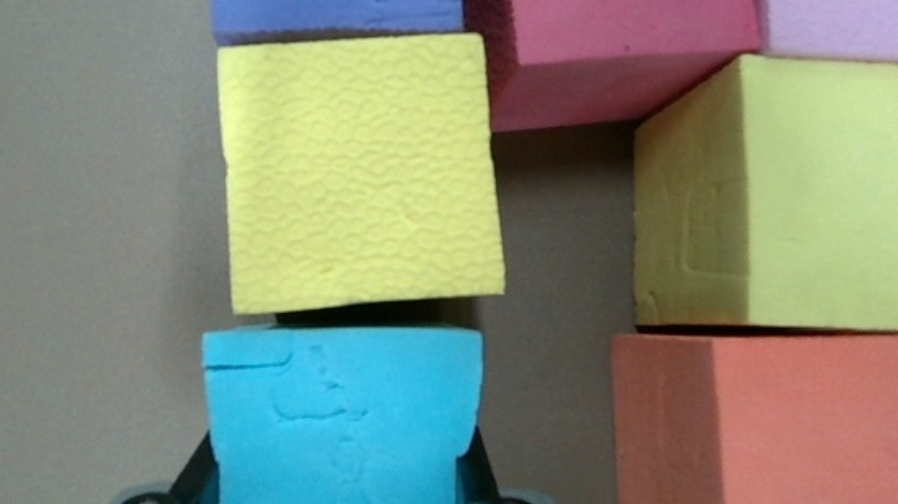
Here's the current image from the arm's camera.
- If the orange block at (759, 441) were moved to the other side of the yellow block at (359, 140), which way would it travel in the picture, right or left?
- Left.
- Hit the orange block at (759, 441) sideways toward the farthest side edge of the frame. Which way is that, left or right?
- Left.
